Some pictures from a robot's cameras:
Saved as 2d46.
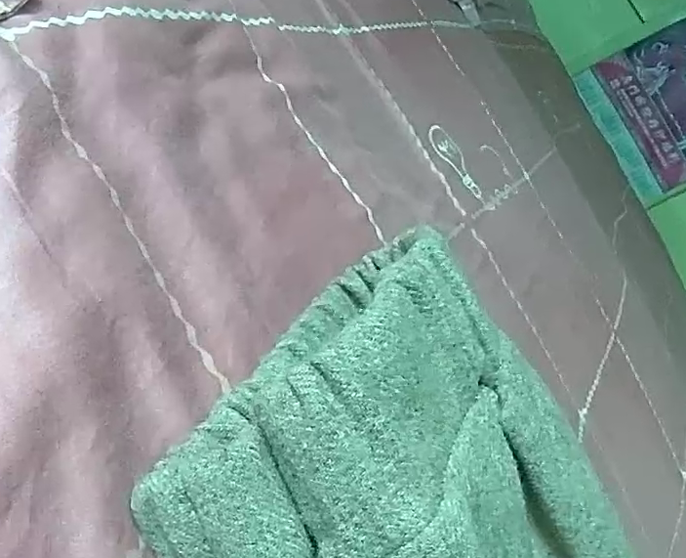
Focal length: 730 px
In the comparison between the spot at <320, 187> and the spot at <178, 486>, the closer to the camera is the spot at <178, 486>.
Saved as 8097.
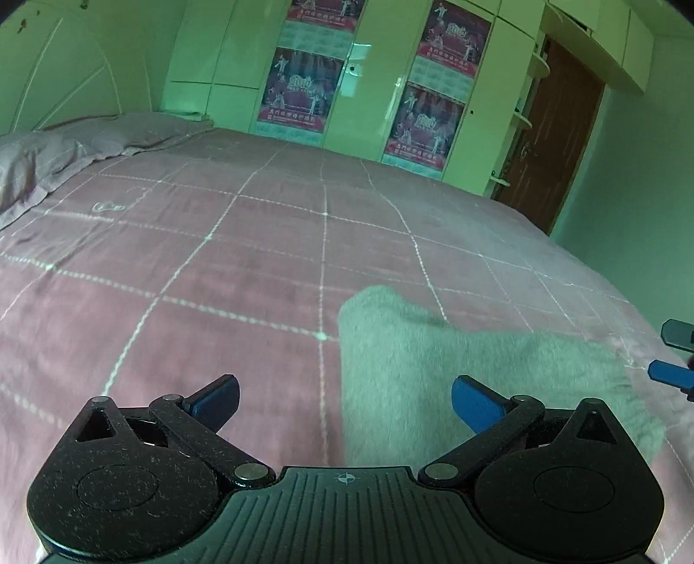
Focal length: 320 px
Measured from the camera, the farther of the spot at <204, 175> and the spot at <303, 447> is the spot at <204, 175>.
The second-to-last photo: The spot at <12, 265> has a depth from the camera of 0.16 m.
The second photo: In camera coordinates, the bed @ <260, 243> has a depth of 0.40 m.
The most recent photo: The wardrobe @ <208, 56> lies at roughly 1.30 m from the camera.
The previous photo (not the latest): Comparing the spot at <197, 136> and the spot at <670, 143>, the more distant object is the spot at <670, 143>.
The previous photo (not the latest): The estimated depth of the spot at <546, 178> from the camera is 0.63 m.
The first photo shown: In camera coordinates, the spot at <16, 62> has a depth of 0.19 m.
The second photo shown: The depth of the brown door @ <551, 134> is 2.10 m.
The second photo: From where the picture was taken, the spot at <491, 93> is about 1.58 m away.
